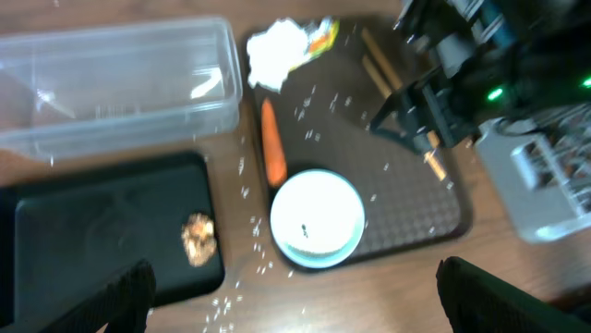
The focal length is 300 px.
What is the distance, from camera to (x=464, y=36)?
0.28 metres

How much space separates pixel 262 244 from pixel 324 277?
96 mm

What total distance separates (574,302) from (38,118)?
2.693ft

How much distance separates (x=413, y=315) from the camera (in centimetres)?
40.4

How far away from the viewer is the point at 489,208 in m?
0.46

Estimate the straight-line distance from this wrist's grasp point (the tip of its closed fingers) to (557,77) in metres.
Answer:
0.23

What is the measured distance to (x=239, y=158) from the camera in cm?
44.6

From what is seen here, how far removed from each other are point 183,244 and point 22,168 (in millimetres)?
251

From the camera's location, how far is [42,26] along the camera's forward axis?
48.2cm

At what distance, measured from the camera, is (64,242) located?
388 mm

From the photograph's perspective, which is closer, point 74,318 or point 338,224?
point 74,318

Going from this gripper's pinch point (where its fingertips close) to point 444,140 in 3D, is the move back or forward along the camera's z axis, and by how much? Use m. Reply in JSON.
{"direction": "forward", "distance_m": 0.175}

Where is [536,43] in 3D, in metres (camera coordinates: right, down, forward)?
(0.165, -0.085, 0.206)

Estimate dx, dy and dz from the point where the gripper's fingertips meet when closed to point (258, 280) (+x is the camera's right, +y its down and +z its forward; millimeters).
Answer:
(-52, 118, 304)

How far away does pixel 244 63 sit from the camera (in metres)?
0.49

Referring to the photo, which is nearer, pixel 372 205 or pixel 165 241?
pixel 165 241

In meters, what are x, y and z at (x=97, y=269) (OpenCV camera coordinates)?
(-0.258, 0.132, 0.383)

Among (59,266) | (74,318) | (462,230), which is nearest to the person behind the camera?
(74,318)

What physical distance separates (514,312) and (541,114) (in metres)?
0.23

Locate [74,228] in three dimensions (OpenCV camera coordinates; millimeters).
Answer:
(-297, 82, 394)

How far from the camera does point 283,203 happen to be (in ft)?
1.30

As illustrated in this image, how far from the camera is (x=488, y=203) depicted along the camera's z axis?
1.513 ft

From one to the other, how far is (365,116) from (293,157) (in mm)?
137

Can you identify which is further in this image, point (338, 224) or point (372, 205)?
point (372, 205)

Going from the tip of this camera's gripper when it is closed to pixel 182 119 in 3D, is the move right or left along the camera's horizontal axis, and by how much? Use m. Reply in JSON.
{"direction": "left", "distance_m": 0.144}

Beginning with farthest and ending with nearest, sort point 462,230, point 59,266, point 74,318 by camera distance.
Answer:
point 462,230, point 59,266, point 74,318

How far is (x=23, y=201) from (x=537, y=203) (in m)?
0.70
